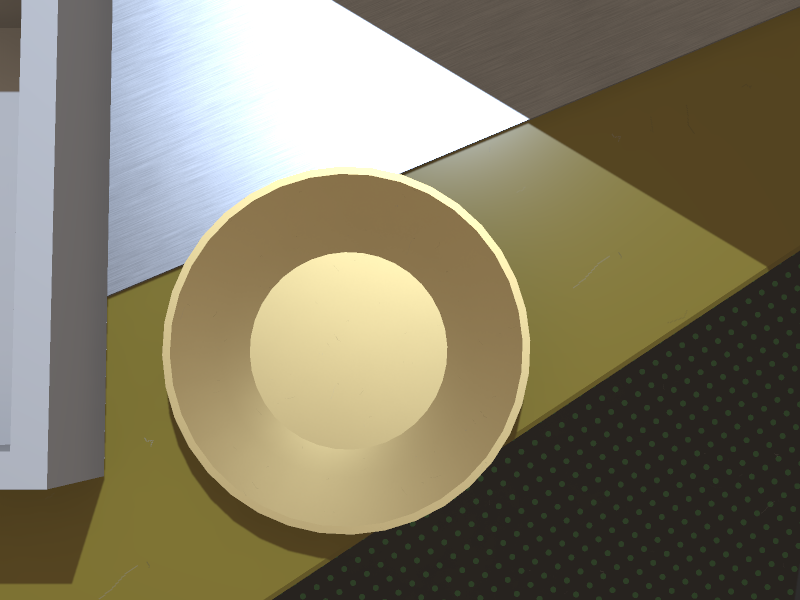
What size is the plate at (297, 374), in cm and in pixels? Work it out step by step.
Real size ≈ 14.4 cm
Edges: (182, 432), (510, 268)
Size in the image = √((510 − 182)² + (432 − 268)²) = 367 px
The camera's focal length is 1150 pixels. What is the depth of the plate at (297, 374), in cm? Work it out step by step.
Depth = focal length × real size ÷ size in the image = 1150 × 14.4 ÷ 367 = 45.1 cm
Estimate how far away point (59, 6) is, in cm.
41.4
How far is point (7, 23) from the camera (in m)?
0.480
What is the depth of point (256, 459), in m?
0.460
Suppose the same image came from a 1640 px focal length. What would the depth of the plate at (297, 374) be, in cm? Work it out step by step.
Depth = focal length × real size ÷ size in the image = 1640 × 14.4 ÷ 367 = 64.3 cm
